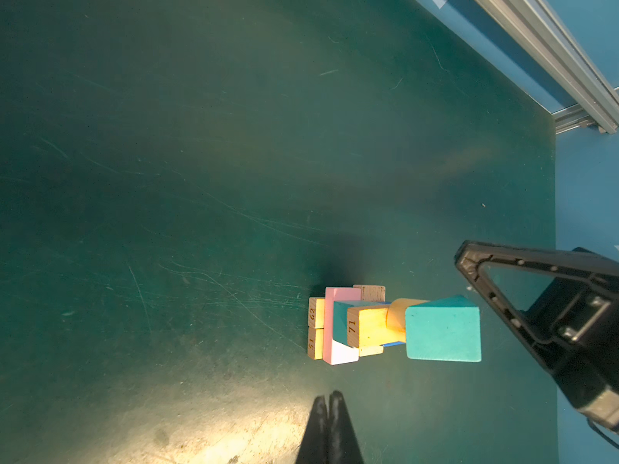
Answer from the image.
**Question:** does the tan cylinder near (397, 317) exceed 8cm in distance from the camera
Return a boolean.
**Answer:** True

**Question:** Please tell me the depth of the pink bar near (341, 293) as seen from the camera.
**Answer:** 21.7cm.

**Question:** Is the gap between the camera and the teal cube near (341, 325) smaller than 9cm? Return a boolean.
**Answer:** False

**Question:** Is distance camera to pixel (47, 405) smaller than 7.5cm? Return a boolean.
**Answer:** False

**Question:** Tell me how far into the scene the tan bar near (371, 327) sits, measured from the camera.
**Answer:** 17.3cm.

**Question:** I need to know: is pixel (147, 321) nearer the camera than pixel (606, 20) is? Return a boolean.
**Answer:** True

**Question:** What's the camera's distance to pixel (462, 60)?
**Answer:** 37.5cm.

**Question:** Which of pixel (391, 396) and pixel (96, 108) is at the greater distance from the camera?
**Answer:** Pixel (391, 396).

